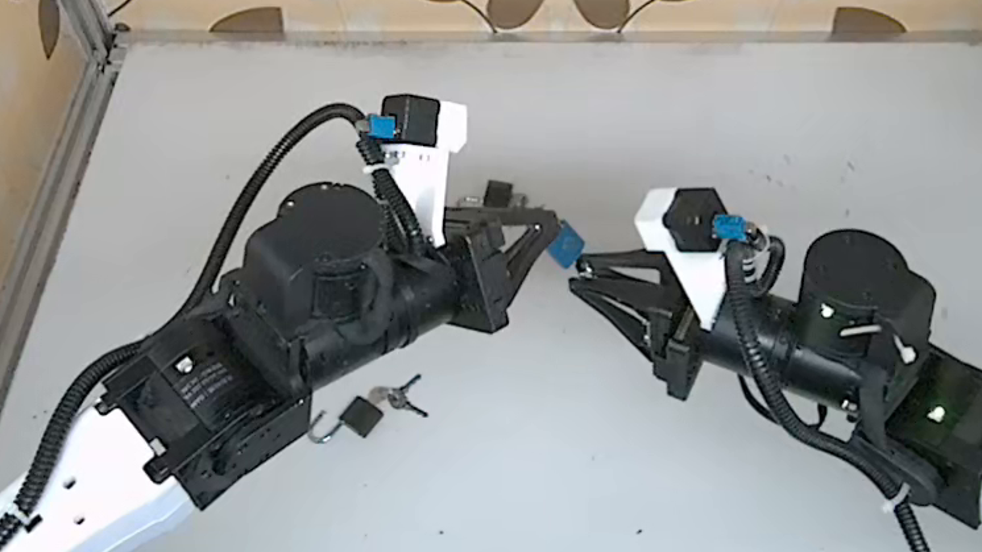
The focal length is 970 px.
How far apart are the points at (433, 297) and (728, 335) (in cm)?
19.4
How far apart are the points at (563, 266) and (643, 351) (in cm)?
7.9
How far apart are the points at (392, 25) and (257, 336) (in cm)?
78.3
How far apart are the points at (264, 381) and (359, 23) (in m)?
0.805
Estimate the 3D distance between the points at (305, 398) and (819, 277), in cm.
29.2
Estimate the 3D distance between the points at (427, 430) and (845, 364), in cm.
46.2
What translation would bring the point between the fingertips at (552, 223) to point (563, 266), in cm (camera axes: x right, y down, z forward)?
0.8, 3.1, 0.7
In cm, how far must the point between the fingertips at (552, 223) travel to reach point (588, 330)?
8.4
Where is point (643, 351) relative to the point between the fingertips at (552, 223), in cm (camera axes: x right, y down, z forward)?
6.2, 8.7, 0.1
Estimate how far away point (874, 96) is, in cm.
121.9
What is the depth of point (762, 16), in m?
1.246
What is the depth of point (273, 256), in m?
0.475
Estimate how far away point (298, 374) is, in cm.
50.9
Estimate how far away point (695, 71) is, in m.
1.218
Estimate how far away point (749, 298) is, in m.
0.628
